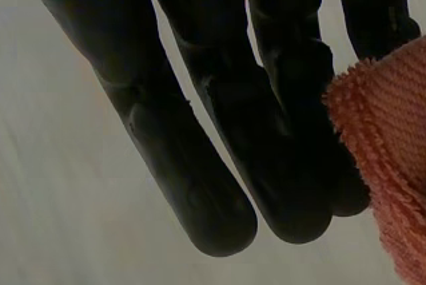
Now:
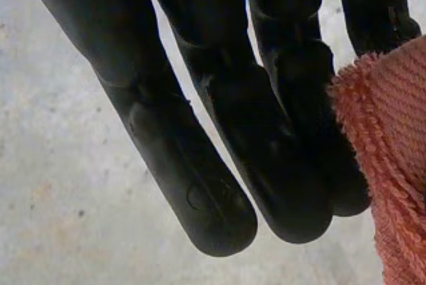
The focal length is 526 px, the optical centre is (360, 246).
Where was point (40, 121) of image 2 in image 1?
out of view
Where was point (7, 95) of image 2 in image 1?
out of view
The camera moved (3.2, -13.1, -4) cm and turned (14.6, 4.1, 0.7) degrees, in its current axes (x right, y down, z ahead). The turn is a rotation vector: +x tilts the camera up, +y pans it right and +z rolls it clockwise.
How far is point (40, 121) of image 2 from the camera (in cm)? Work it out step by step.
In image 1: out of view, so can't triangulate
Estimated depth ≈ 72.3 cm
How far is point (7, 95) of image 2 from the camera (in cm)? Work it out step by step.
In image 1: out of view, so can't triangulate
Estimated depth ≈ 72.4 cm
